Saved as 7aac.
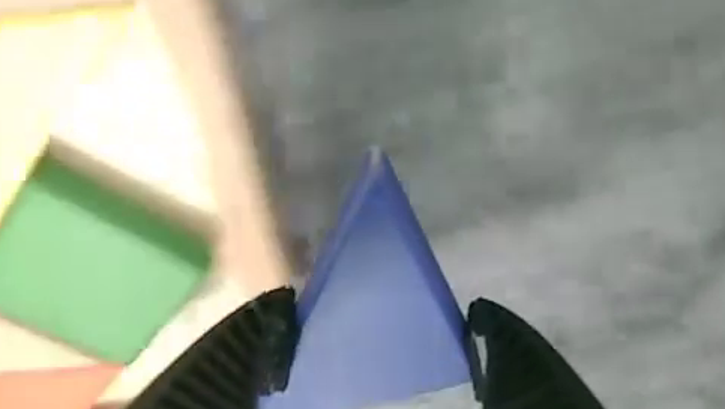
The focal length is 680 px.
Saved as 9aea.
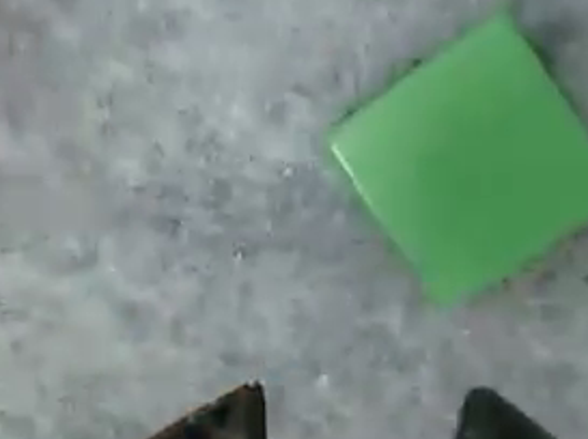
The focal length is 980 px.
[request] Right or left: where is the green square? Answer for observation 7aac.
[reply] left
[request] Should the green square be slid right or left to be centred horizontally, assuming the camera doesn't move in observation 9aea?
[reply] left
